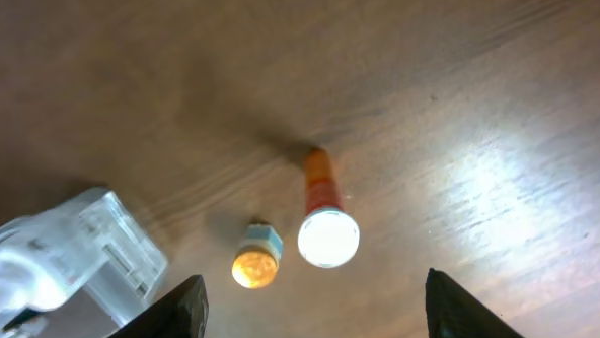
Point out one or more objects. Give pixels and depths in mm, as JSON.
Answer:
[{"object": "orange tube", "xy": [325, 208], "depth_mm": 188}, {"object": "small gold-topped jar", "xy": [256, 257], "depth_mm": 288}, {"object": "container", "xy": [135, 257], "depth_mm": 296}]

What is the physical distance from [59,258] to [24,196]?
0.140 metres

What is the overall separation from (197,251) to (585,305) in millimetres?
438

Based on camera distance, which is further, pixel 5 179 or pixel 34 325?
pixel 34 325

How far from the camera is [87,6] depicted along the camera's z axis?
0.892 ft

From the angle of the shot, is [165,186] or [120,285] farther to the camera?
[165,186]

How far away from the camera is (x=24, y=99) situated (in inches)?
11.70

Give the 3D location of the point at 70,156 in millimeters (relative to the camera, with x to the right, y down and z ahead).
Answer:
(-219, -12, 314)

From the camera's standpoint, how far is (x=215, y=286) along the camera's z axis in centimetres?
36.1

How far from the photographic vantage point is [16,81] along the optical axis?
0.959 feet

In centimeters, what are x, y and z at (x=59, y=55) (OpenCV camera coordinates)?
(-20.8, -9.8, 28.5)

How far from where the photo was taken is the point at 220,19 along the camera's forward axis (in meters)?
0.274

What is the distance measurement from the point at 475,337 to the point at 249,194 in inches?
10.75

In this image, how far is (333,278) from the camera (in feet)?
1.170

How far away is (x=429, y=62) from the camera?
0.927 feet

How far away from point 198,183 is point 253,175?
0.056 metres

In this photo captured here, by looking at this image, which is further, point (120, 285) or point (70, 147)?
point (70, 147)

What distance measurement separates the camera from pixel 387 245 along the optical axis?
1.121 ft
